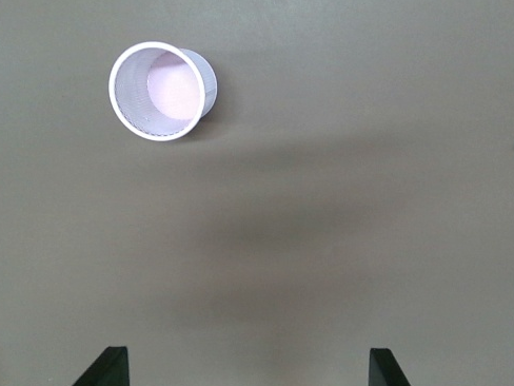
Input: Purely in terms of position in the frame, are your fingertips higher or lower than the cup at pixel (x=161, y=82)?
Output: lower
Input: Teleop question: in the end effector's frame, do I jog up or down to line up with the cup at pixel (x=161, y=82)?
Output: up
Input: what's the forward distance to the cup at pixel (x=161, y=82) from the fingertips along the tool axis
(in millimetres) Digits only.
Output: 318
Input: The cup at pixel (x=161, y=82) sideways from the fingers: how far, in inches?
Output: 4.8 left
